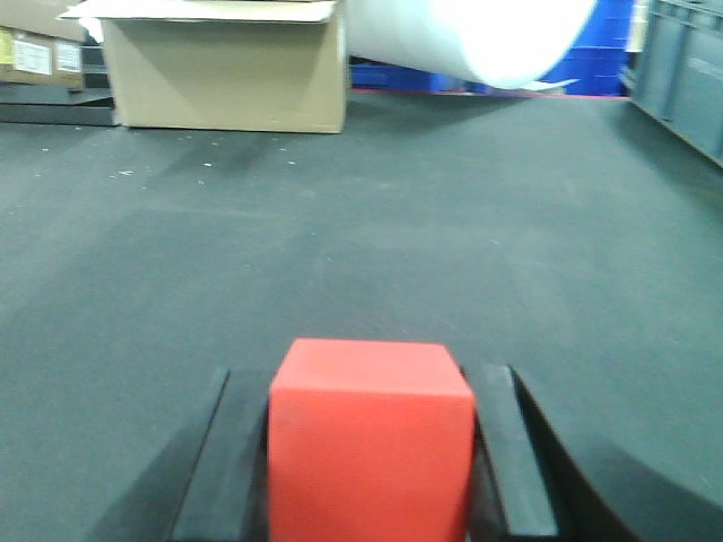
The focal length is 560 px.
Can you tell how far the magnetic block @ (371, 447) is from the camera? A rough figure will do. Approximately 9 cm.
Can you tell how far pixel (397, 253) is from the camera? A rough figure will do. Approximately 71 cm.
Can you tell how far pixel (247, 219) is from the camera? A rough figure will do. Approximately 80 cm.
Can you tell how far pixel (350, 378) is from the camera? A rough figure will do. Approximately 9 cm.
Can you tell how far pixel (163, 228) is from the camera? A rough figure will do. Approximately 77 cm.
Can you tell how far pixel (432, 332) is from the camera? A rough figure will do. Approximately 57 cm.
